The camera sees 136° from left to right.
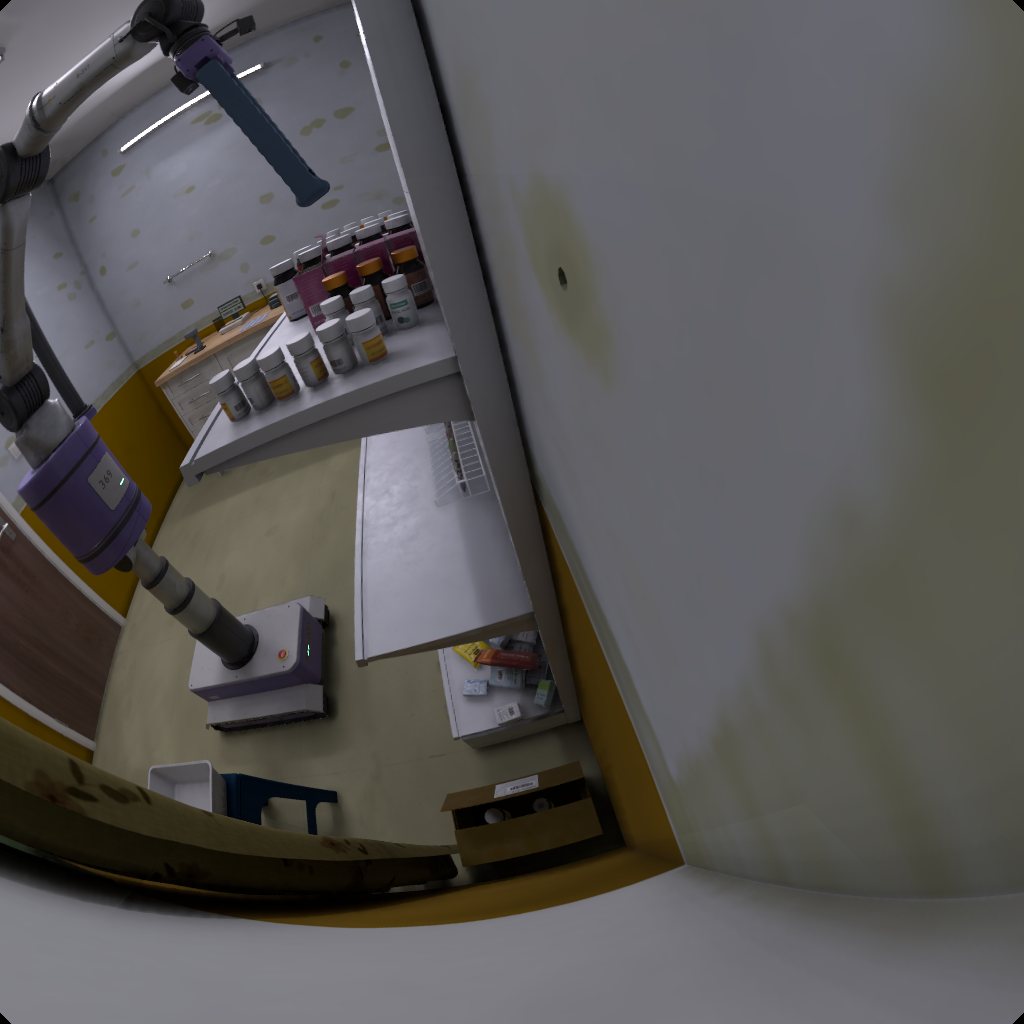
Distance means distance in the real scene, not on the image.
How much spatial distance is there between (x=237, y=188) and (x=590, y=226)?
129.82 inches

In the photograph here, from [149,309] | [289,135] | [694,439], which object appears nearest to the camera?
[694,439]

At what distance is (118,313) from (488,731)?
3.796m

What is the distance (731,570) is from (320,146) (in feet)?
10.630

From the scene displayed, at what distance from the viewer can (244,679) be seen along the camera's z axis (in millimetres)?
1247

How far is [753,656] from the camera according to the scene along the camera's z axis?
0.312 feet

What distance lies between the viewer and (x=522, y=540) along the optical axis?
58.0 centimetres

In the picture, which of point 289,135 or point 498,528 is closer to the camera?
point 498,528

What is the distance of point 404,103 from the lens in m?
0.217

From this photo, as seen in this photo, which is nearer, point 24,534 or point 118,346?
point 24,534

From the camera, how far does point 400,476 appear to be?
1067 millimetres

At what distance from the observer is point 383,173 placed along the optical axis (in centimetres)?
213.9

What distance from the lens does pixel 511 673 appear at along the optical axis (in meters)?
1.178

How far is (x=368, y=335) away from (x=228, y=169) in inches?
119.34

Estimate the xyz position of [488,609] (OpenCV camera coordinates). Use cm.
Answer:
(-4.2, 17.2, 75.0)

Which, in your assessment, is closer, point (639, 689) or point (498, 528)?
point (639, 689)

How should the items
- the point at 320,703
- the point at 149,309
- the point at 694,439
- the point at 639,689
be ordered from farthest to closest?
the point at 149,309 > the point at 320,703 > the point at 639,689 > the point at 694,439

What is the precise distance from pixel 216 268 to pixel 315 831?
10.898 ft

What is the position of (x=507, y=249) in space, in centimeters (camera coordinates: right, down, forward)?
(-0.3, -15.9, 22.8)

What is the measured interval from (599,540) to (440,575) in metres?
0.613

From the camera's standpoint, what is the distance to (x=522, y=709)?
3.760ft

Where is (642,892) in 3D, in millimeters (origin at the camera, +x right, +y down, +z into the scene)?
(79, 230, 180)

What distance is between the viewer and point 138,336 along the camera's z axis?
227.6 cm
